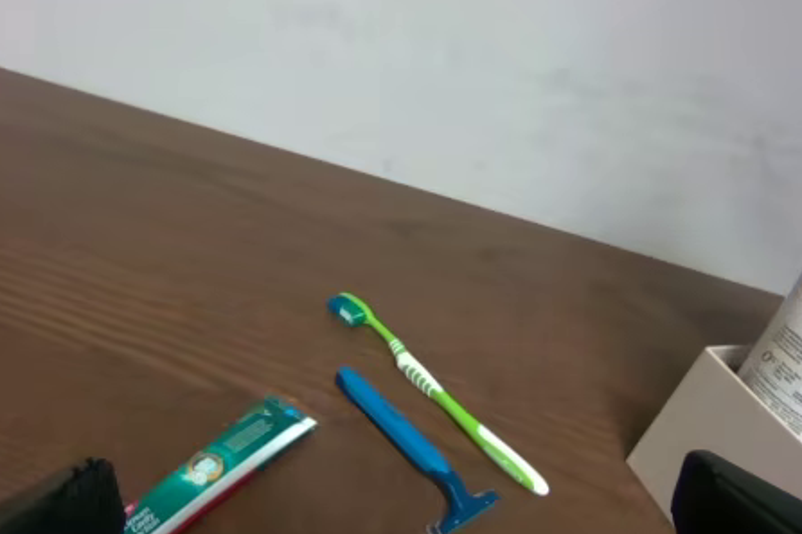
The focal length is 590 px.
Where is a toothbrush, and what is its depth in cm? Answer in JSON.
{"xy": [349, 310], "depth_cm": 39.8}
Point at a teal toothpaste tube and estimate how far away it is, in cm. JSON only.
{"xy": [193, 489], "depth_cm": 24.9}
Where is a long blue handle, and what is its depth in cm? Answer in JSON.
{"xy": [421, 453], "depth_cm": 30.0}
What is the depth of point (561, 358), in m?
0.429
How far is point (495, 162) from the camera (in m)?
0.592
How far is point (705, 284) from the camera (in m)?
0.595
